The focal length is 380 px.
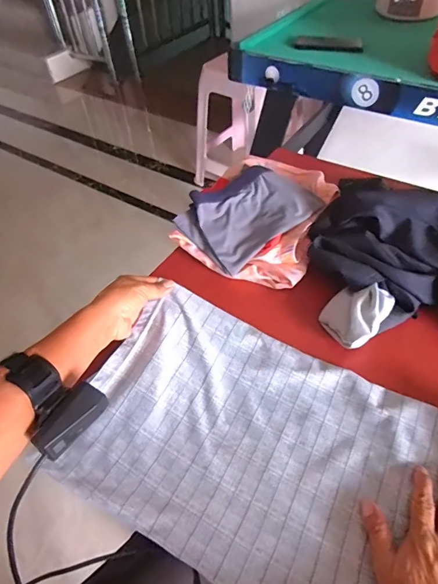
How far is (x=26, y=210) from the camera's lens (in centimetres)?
172.1

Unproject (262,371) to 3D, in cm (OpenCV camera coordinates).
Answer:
(5.4, 10.0, 48.0)

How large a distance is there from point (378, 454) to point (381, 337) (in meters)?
0.162

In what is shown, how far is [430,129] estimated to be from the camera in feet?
4.596

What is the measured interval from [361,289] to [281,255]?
12.4 cm

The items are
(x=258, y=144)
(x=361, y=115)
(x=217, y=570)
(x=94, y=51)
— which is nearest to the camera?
(x=217, y=570)

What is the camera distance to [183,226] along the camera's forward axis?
60.7 centimetres

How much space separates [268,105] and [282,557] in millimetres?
922

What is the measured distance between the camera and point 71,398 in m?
0.367

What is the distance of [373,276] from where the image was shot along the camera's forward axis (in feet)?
1.682

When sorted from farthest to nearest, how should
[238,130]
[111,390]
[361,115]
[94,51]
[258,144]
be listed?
[94,51]
[238,130]
[361,115]
[258,144]
[111,390]

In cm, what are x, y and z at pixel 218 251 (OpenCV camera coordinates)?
(0.0, -6.2, 57.9)

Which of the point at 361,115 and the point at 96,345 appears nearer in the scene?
the point at 96,345

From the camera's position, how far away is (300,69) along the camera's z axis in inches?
33.18

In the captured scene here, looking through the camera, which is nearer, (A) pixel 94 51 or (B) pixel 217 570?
(B) pixel 217 570

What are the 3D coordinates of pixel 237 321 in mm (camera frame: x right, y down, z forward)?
(24, 40, 510)

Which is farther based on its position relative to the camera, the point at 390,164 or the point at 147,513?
the point at 390,164

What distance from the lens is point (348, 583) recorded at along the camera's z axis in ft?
1.136

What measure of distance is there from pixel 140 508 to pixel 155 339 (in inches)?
7.40

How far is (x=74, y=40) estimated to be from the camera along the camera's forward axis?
2.344 metres

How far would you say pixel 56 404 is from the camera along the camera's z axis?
36.3 centimetres

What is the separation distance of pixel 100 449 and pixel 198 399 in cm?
12.3

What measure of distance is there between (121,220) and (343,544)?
1.452 metres
